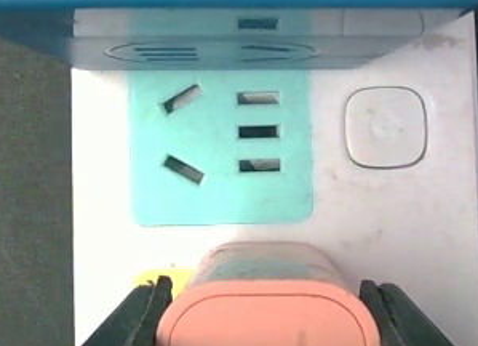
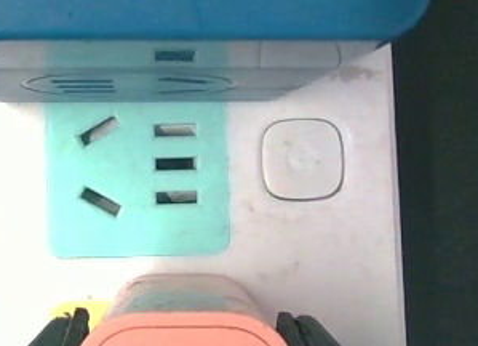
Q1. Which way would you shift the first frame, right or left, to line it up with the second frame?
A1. Left

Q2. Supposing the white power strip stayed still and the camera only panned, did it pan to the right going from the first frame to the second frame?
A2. Yes

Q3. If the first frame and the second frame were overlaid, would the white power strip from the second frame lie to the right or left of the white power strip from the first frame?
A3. Left

